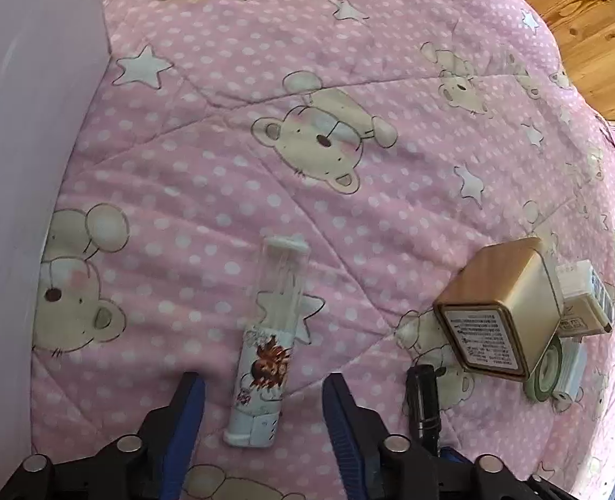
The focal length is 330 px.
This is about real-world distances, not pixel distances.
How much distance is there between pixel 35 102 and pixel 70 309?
75mm

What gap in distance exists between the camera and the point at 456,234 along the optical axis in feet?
0.532

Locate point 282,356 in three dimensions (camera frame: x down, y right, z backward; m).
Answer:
(0.039, -0.009, -0.115)

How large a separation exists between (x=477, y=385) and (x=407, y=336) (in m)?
0.063

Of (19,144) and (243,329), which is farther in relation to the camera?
(243,329)

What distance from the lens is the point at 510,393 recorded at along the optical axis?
0.167 m

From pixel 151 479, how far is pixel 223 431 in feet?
0.183

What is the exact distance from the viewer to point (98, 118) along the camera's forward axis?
0.110 m

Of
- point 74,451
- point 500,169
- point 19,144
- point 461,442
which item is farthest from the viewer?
point 500,169

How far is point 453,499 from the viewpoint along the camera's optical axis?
0.059 metres

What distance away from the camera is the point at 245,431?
0.107 metres

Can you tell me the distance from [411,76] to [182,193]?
14.9cm

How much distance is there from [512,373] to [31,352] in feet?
0.672

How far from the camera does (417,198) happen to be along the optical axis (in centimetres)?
15.6

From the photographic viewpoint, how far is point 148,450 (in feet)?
0.209

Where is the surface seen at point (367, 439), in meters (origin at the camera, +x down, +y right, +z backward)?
(0.049, 0.017, -0.076)

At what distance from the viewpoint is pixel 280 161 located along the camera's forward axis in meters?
0.134

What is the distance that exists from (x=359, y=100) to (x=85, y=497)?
18.9 centimetres

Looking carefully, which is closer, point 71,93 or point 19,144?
point 19,144

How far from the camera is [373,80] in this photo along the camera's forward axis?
0.526 feet

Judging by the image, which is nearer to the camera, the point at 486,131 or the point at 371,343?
the point at 371,343

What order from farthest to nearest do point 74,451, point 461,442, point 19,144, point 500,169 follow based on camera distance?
point 500,169 > point 461,442 > point 74,451 > point 19,144

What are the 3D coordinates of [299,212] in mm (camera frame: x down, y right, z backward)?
(-15, -3, -133)
